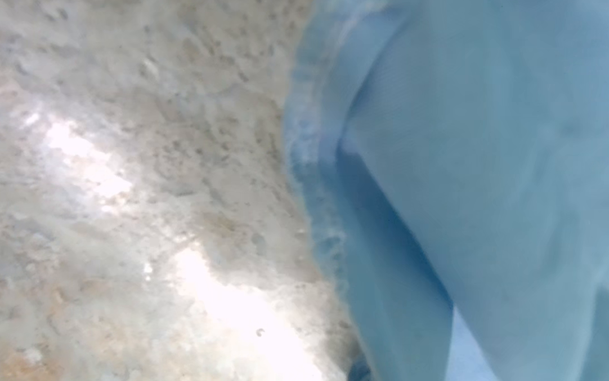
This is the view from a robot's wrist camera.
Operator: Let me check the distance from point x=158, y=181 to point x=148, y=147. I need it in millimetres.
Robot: Roughly 8 millimetres.
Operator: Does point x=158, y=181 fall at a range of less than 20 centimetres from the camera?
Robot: Yes.
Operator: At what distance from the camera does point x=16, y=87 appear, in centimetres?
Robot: Roughly 9.6 centimetres.
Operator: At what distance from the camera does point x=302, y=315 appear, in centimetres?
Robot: Roughly 11.9 centimetres.
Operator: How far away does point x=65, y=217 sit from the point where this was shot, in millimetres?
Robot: Roughly 106 millimetres.
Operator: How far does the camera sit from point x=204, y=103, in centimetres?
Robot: Roughly 9.8 centimetres.
